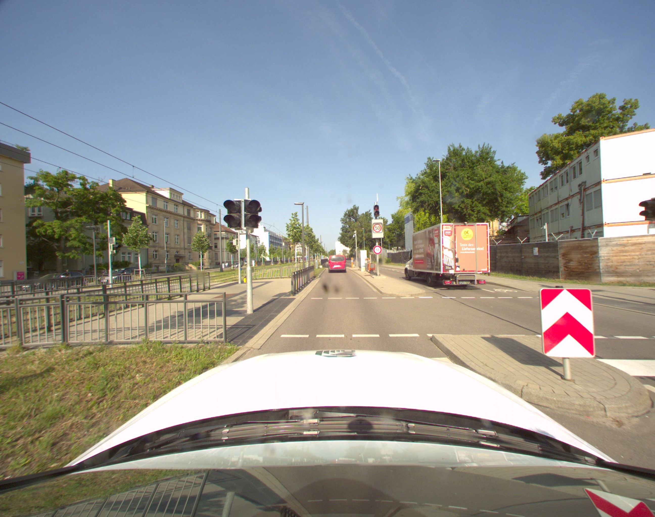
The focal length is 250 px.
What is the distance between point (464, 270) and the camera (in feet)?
35.0

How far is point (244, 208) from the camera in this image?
6.58m

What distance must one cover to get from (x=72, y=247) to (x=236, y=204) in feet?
133

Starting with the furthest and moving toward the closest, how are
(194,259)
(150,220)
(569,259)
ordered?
(194,259)
(150,220)
(569,259)

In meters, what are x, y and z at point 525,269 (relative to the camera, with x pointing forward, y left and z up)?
(15.05, -11.86, -0.74)

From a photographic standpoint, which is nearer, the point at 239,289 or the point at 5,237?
the point at 239,289

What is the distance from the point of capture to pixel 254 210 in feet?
21.6

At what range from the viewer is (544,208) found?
1045 inches

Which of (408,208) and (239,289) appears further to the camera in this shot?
(408,208)

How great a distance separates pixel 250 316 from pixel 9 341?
13.8 ft

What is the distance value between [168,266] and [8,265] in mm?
28551

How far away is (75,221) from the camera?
30208 mm

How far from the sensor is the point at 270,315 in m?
6.56

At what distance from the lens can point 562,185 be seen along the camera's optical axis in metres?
22.4

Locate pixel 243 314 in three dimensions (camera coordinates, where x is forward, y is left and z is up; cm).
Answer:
(660, 239, -153)

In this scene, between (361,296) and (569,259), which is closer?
(361,296)

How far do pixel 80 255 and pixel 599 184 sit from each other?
58407 millimetres

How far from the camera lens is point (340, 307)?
7.46 m

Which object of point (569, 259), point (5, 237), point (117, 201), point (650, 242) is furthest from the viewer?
point (117, 201)

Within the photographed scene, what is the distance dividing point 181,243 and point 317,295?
62.3 meters

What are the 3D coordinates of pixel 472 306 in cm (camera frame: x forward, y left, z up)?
(750, -430, -148)

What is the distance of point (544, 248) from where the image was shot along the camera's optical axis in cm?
1358

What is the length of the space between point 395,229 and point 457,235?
70.2 meters
